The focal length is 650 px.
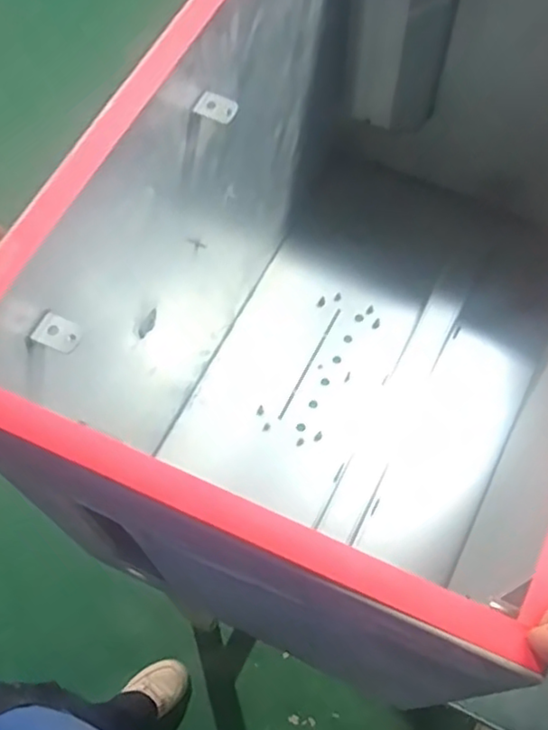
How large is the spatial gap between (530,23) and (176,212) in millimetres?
360

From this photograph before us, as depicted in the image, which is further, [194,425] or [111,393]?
[194,425]

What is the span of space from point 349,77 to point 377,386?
0.29 meters

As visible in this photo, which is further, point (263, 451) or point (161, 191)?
point (263, 451)

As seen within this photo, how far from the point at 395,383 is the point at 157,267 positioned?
26.8 centimetres

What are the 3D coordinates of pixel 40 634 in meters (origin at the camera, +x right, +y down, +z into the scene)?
(-0.469, 0.545, 1.227)

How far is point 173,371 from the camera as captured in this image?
59.2 centimetres

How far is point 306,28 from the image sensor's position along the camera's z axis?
60.9 cm

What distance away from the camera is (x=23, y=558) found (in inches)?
52.69

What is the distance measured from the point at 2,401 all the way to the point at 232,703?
3.498ft

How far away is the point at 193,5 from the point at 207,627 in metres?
1.06

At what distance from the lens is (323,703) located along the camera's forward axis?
112.6 cm

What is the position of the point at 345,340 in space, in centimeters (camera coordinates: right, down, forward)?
(7.3, -1.5, 68.0)

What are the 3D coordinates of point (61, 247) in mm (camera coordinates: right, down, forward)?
(-111, -55, 369)

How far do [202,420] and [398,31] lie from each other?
0.37m

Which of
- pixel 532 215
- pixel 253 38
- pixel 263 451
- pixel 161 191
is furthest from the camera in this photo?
pixel 532 215

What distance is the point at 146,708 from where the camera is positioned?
3.548 ft

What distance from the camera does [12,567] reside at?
4.355 ft

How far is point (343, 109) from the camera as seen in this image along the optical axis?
0.72 meters

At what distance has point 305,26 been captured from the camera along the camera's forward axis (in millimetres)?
607

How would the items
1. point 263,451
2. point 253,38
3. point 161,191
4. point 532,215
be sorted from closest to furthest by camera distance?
point 161,191, point 253,38, point 263,451, point 532,215

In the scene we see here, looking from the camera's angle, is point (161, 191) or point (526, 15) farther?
point (526, 15)

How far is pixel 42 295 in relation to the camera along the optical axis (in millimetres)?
384
